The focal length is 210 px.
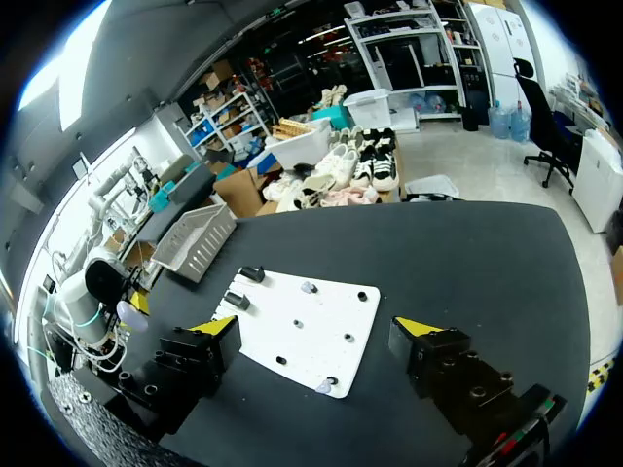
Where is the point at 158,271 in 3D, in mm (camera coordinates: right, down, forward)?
(-2449, 430, 2489)

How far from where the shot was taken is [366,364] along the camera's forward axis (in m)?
0.22

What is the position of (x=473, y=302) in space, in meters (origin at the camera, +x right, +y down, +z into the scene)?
(0.205, 0.075, 0.202)

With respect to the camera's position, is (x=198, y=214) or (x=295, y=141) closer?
(x=198, y=214)

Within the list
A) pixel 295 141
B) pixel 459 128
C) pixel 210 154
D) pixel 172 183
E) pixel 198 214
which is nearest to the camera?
pixel 198 214

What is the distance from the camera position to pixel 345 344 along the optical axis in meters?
0.24

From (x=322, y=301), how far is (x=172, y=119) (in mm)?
5541

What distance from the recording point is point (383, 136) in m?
1.00

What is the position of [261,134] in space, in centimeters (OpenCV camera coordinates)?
(-99.1, -199.8, 327.0)

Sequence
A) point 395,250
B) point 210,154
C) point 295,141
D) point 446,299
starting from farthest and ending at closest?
point 210,154
point 295,141
point 395,250
point 446,299

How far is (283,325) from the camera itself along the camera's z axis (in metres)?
0.29

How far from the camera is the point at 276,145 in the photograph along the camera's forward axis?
46.10 inches

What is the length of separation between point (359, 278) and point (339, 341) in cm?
10.3

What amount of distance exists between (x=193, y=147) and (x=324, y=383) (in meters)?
5.36

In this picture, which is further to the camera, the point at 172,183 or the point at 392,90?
the point at 392,90

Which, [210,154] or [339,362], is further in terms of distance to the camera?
[210,154]

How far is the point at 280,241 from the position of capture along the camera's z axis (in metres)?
0.45

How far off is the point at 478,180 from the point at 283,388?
1.87 meters

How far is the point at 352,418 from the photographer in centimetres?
17.4

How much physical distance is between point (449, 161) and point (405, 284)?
192.6 centimetres

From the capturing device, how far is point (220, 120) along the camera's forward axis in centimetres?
309.5

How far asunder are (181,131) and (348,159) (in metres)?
4.82

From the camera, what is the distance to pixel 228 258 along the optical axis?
0.49 metres
